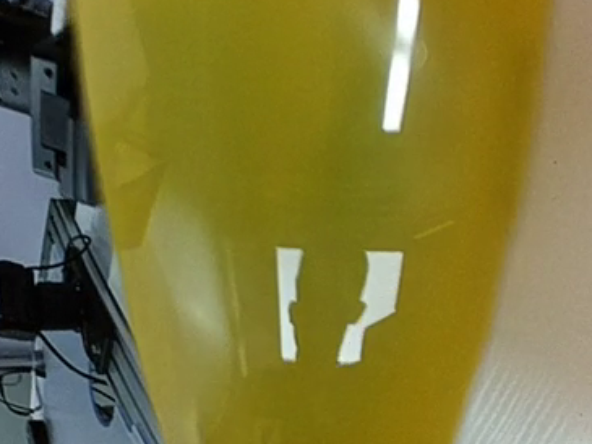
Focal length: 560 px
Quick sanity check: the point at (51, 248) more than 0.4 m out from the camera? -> yes
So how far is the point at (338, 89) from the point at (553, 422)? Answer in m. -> 0.178 m
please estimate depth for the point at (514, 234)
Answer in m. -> 0.245 m
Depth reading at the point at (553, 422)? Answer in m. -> 0.226 m
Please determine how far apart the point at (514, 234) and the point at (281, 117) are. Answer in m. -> 0.120 m
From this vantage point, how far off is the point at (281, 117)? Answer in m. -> 0.223 m
